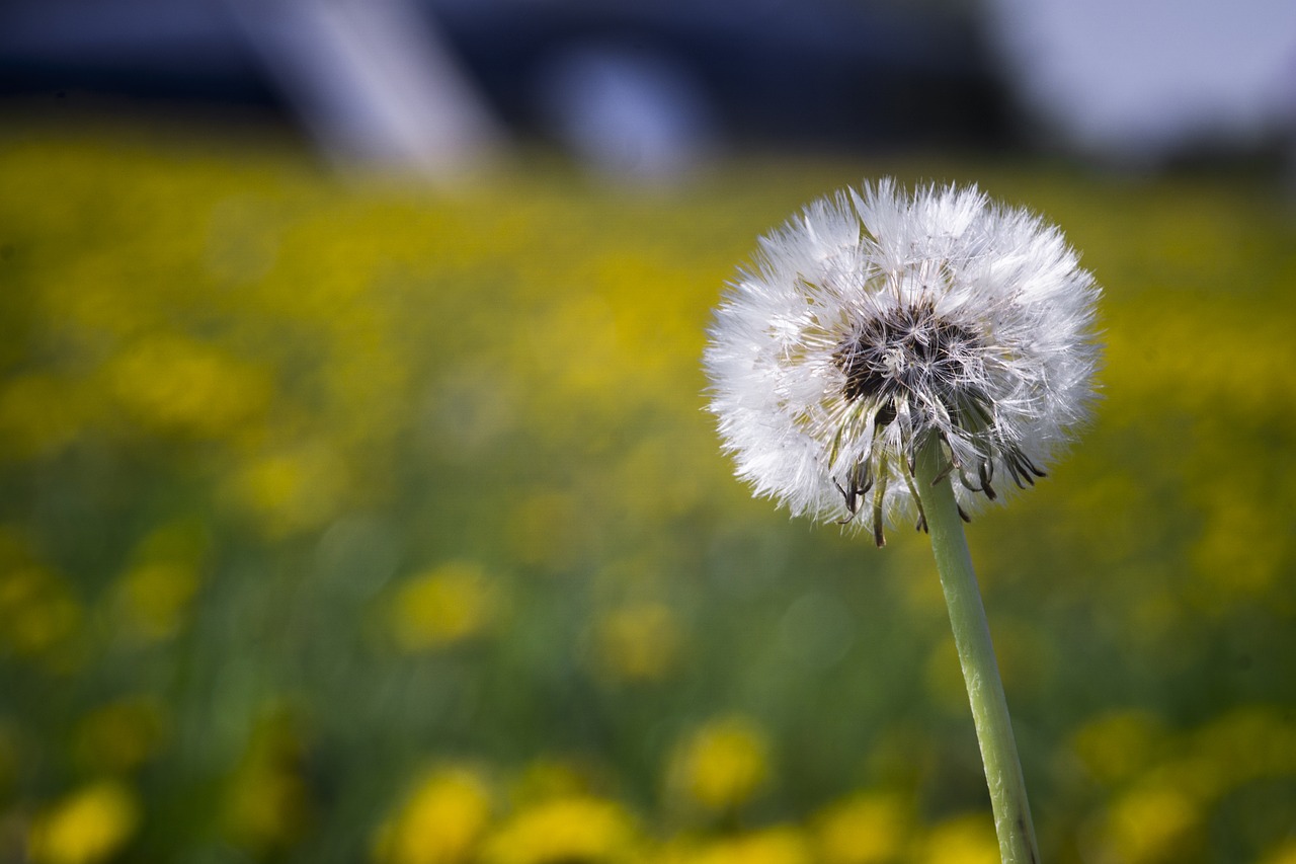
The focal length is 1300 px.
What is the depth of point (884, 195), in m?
0.167
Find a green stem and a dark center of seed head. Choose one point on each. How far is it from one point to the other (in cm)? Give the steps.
Green stem: at (977, 661), depth ≈ 12.5 cm
Dark center of seed head: at (902, 356), depth ≈ 16.1 cm
Difference across the image ≈ 3.2 cm
Depth difference = 16.1 − 12.5 = 3.6 cm
Straight-line distance = √(difference across the image² + depth difference²) = √(3.2² + 3.6²) = 4.8 cm
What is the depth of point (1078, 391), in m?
0.150
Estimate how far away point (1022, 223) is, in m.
0.158
